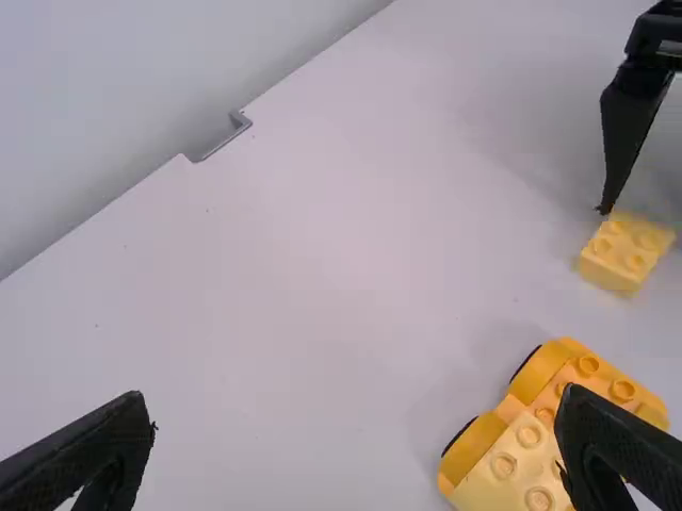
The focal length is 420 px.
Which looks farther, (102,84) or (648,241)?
(102,84)

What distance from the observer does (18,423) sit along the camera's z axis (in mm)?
262

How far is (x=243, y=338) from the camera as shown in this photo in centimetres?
26.1

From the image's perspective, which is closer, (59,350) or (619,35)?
(59,350)

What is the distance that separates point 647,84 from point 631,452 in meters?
0.185

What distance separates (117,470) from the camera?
0.270 ft

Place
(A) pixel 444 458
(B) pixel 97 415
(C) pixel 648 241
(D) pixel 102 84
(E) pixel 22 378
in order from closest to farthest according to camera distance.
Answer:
(B) pixel 97 415 < (A) pixel 444 458 < (C) pixel 648 241 < (E) pixel 22 378 < (D) pixel 102 84

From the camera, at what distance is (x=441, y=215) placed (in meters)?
0.280

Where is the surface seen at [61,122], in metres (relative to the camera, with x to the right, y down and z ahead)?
(-0.232, -0.110, 0.330)

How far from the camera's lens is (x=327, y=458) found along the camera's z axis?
0.212 metres

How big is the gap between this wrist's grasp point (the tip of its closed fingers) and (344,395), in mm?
139

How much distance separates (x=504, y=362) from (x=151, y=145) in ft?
1.160

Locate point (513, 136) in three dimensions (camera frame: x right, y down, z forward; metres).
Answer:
(0.120, -0.091, 0.305)

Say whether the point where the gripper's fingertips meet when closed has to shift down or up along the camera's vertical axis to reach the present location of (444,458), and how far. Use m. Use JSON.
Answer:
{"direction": "down", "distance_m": 0.051}

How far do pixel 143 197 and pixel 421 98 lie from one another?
0.833ft

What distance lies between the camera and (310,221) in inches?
11.88

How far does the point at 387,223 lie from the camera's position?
0.286 meters

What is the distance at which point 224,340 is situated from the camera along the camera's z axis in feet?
0.864

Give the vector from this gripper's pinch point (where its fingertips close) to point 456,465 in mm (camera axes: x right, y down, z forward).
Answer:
(44, 52, 79)

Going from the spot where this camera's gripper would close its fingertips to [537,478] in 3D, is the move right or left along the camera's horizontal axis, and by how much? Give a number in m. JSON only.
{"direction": "right", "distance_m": 0.071}

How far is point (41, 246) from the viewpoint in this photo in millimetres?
370

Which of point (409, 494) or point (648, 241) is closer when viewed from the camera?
point (409, 494)

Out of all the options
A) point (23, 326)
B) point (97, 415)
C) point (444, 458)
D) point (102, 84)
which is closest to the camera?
point (97, 415)

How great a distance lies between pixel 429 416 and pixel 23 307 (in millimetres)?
313

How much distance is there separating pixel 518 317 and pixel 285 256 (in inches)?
6.09

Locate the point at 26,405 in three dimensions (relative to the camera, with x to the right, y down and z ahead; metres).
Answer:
(-0.211, 0.095, 0.268)
